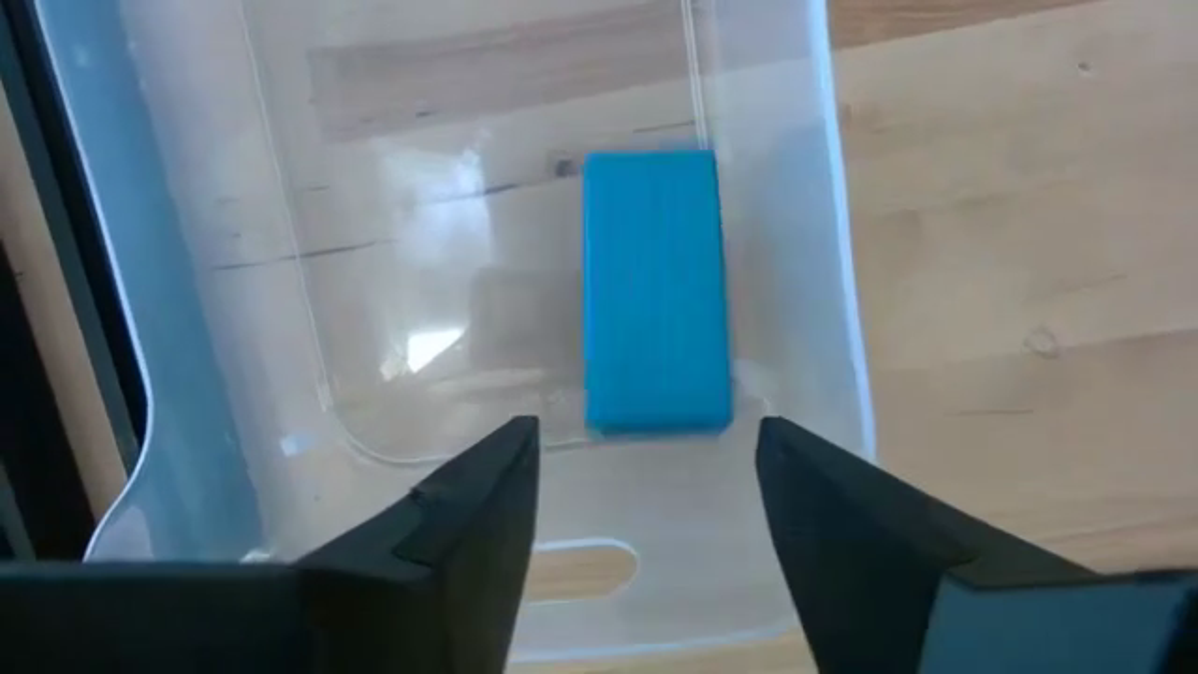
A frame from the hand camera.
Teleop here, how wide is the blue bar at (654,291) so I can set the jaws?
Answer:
3.1 centimetres
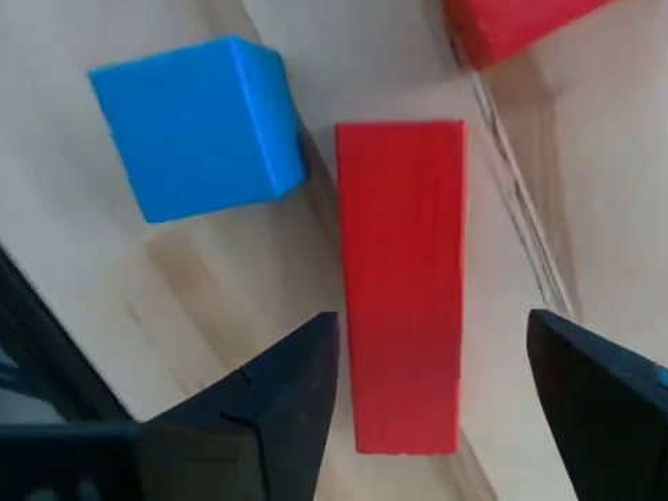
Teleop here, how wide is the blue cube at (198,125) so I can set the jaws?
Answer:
3.9 centimetres
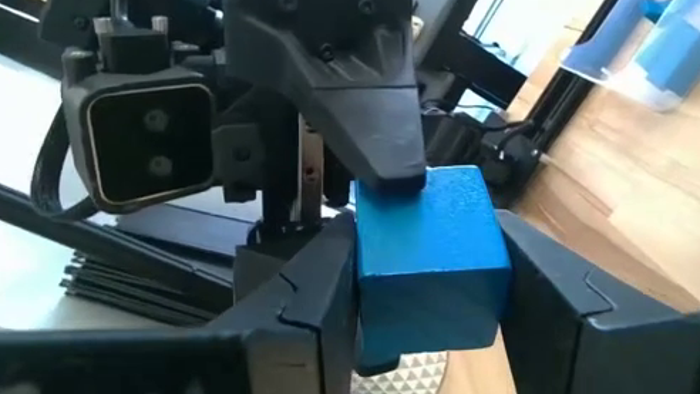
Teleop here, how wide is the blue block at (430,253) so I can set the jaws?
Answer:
2.8 centimetres
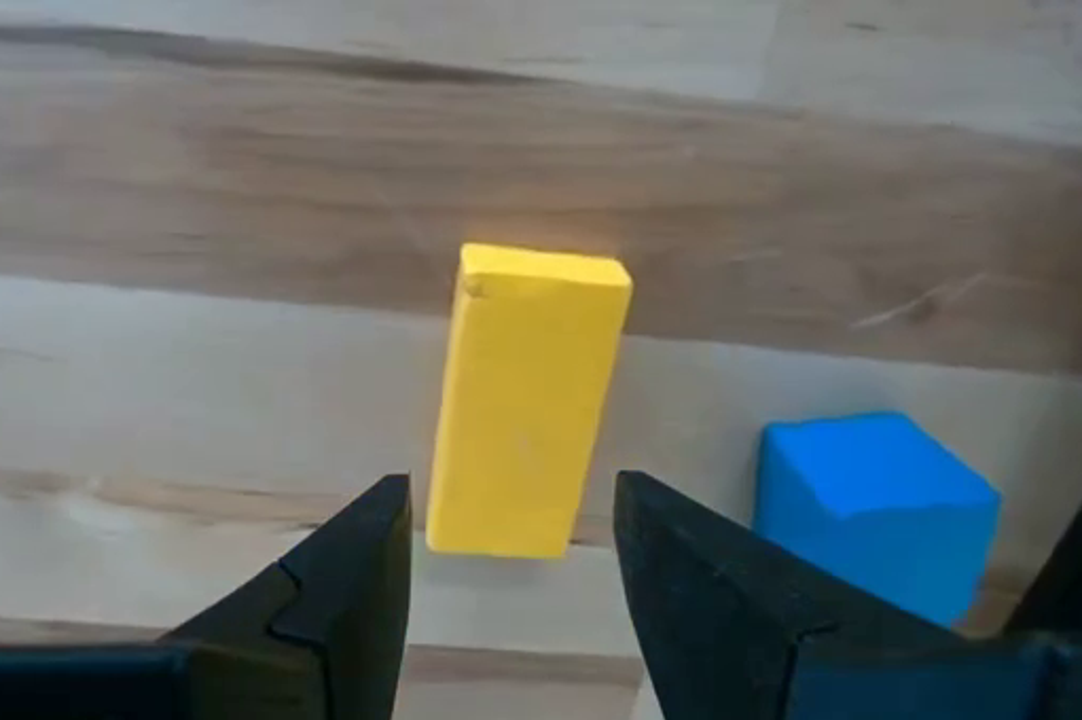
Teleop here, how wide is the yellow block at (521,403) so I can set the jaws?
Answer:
3.0 centimetres
